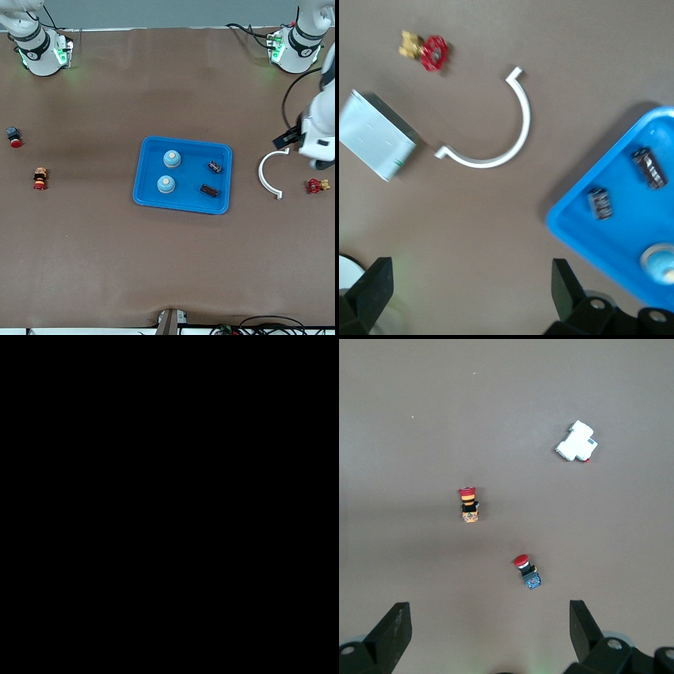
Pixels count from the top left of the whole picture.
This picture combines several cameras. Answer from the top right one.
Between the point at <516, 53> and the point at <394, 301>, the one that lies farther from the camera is the point at <394, 301>.
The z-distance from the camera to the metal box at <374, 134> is 446 mm.
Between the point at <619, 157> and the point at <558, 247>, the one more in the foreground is the point at <619, 157>.
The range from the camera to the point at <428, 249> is 558 mm.
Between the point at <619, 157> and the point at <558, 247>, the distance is 200 mm.
